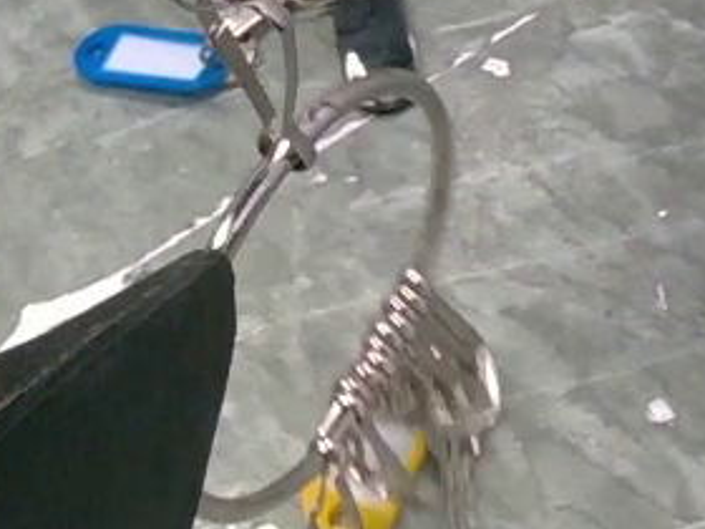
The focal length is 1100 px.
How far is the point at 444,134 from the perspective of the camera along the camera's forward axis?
30.1cm

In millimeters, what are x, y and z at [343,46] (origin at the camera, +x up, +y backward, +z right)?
(65, -323, -2)

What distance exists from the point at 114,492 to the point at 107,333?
0.016 m

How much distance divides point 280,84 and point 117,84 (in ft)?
0.155

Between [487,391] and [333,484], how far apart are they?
0.137ft

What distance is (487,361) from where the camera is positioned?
0.271 meters

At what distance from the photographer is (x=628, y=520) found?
24.8cm

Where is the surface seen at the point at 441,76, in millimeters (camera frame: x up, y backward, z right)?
(54, -314, 26)

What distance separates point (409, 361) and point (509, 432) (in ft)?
0.096

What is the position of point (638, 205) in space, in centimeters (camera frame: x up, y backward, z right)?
(1.5, -28.3, 7.6)

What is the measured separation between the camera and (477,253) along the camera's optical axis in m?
0.286

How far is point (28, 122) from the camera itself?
33.3 cm

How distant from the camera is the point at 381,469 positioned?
0.260m

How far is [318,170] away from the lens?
30.7cm

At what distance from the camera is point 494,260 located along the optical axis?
0.284m

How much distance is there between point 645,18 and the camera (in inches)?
12.23
